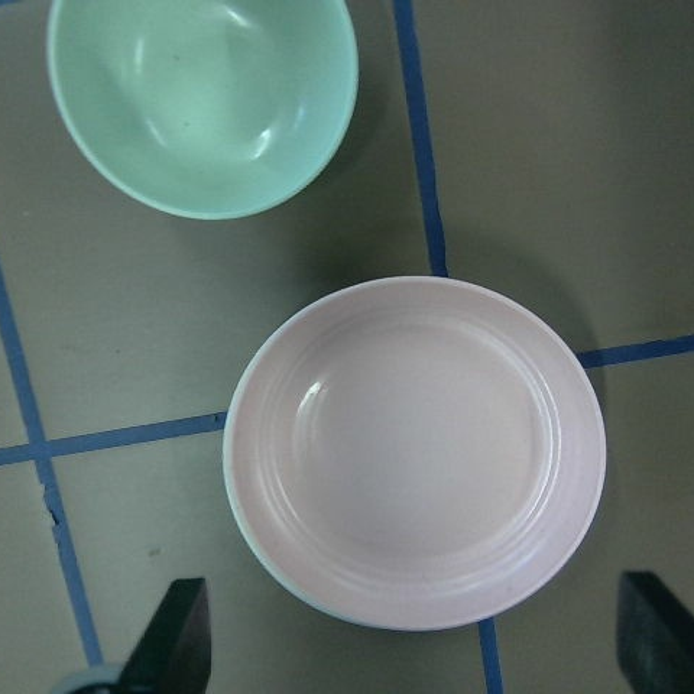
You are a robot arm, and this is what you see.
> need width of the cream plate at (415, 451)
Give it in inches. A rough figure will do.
Approximately 8 in.
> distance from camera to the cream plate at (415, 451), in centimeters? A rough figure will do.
Approximately 39 cm.
